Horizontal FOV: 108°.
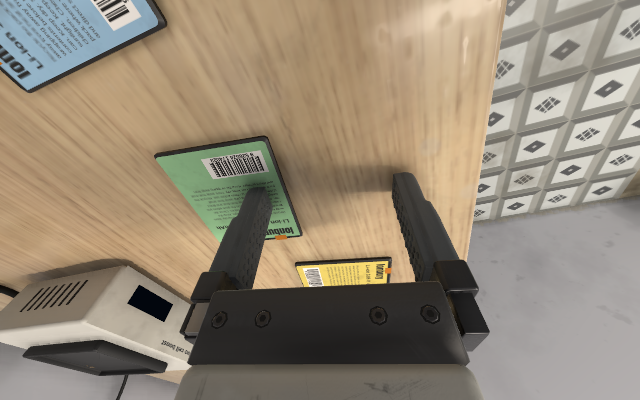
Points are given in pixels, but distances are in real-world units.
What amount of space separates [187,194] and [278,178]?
0.186ft

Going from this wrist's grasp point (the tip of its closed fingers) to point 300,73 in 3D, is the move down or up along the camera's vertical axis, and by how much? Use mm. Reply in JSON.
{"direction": "up", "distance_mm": 47}

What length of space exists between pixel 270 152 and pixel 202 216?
6.9 centimetres

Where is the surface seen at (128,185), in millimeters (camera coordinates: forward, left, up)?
(138, 114, 9)

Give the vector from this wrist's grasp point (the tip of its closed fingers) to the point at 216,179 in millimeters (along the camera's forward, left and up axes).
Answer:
(-3, 62, 6)

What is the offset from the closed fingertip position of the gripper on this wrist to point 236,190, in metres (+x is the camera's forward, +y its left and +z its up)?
(0.002, 0.053, 0.001)

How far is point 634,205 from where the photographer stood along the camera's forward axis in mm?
1242

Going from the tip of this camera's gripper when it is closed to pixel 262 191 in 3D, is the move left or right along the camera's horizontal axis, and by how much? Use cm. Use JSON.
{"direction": "left", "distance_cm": 3.6}

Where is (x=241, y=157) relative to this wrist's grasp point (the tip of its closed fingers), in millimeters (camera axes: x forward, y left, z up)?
(-13, 45, 17)

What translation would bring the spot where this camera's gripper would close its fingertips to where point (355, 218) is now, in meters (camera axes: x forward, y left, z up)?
(0.021, -0.018, -0.017)

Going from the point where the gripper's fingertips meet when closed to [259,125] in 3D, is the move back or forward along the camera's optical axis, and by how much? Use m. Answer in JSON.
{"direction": "back", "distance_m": 0.020}

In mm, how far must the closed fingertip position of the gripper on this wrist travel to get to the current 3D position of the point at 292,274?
103

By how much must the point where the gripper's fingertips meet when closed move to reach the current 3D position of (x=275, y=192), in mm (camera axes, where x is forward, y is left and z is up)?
(2, 30, -1)

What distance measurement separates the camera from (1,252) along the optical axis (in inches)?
7.57

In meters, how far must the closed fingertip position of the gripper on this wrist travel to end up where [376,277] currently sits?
0.102

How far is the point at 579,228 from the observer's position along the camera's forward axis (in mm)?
1248

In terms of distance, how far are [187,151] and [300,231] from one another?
8.1 centimetres

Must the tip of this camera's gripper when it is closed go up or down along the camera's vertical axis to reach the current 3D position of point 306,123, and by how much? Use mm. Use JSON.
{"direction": "up", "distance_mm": 31}

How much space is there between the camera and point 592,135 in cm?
105.3

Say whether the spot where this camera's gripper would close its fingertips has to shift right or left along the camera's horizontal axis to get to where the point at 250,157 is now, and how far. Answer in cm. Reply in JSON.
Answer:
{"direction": "left", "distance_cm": 4.0}
